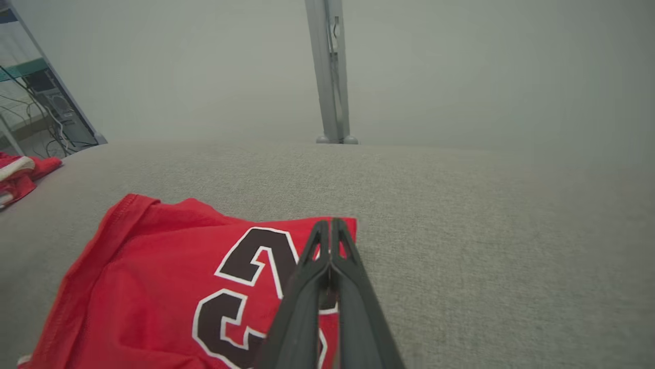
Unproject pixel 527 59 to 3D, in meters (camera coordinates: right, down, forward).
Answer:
(0.372, -0.270, 0.449)

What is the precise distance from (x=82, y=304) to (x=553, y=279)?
33.0 cm

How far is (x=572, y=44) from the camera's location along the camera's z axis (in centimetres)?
41.2

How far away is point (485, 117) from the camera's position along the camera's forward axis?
1.762 feet

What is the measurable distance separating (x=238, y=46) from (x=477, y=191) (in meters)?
0.627

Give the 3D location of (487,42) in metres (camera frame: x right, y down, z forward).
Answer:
(0.300, -0.303, 0.455)

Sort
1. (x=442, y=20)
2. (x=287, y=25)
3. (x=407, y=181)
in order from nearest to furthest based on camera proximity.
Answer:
(x=407, y=181) < (x=442, y=20) < (x=287, y=25)

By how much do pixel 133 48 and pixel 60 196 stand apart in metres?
0.573

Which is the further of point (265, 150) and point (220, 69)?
point (220, 69)

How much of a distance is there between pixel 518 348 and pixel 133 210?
0.912 ft

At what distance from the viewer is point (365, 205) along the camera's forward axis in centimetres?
25.3

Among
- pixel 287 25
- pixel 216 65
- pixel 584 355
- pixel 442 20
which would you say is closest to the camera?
pixel 584 355

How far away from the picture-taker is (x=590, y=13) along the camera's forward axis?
1.240ft

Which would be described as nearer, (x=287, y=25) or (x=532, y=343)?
(x=532, y=343)

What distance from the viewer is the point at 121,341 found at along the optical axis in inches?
5.60

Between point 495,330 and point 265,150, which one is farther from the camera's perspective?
point 265,150

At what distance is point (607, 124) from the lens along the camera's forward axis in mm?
463

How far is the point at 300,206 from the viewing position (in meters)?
0.261

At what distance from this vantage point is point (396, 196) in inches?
10.32

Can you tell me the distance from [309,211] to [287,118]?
50.9cm

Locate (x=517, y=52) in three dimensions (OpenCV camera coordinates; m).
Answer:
(0.353, -0.282, 0.449)

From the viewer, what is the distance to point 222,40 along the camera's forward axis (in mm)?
604

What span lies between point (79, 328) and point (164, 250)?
0.071m
